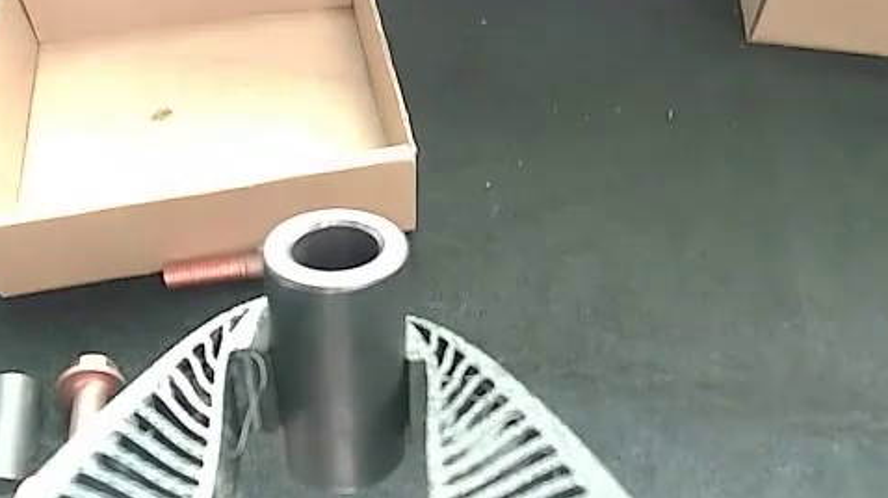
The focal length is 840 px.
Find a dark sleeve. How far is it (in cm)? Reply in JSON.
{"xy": [335, 359], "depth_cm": 11.0}
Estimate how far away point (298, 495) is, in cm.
25.8
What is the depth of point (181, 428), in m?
0.101
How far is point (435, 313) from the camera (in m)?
0.300
